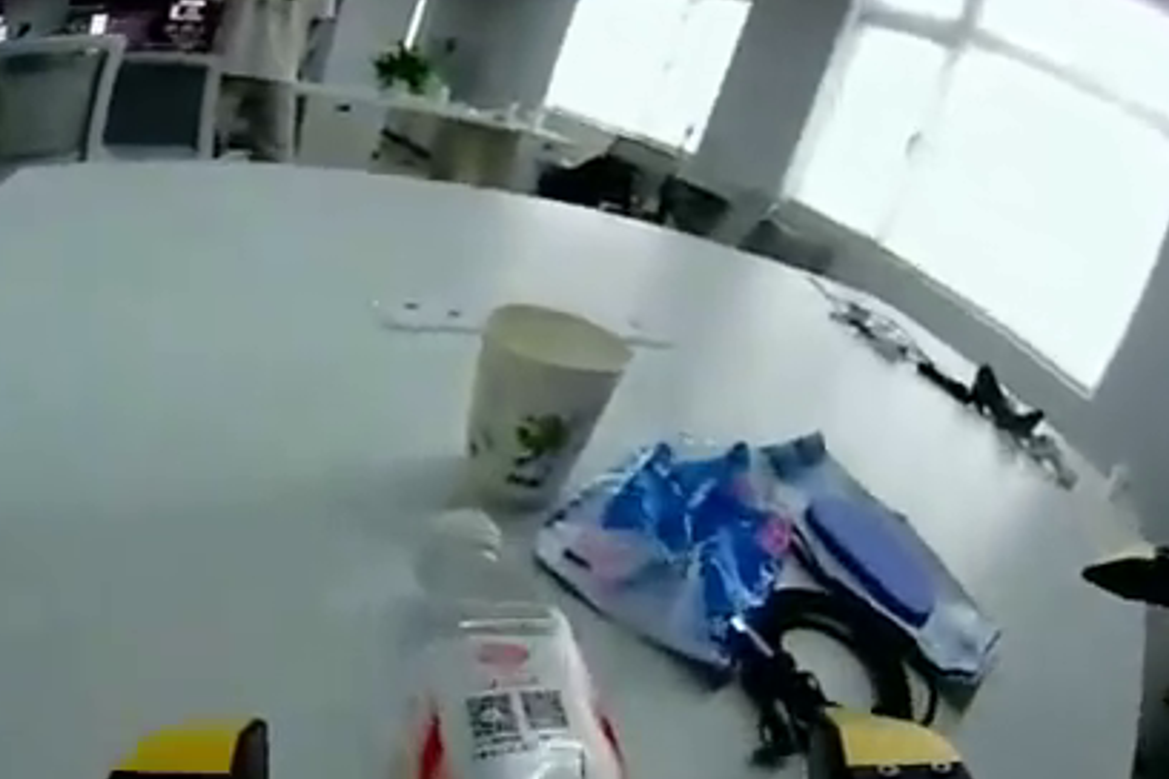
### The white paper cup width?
approx. 0.056 m

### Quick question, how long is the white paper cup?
approx. 0.096 m

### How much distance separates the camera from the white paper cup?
approx. 0.245 m

